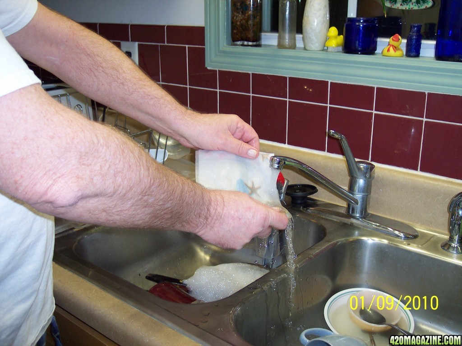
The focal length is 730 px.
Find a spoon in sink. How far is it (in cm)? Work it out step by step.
Position in the image: (379, 320)
Opposite edges: (359, 311), (412, 334)
Size in the image = √((412 - 359)² + (334 - 311)²) = 58 px
Real size ≈ 10.9 cm
Depth = focal length · real size / size in the image = 730 · 10.9 / 58 = 137.2 cm
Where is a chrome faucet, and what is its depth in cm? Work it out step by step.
Position in the image: (350, 195)
Opposite edges: (274, 156), (412, 237)
Size in the image = √((412 - 274)² + (237 - 156)²) = 160 px
Real size ≈ 31.8 cm
Depth = focal length · real size / size in the image = 730 · 31.8 / 160 = 145.1 cm
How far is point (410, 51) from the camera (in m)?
1.380
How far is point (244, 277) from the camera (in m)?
1.466
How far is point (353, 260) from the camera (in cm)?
145.1
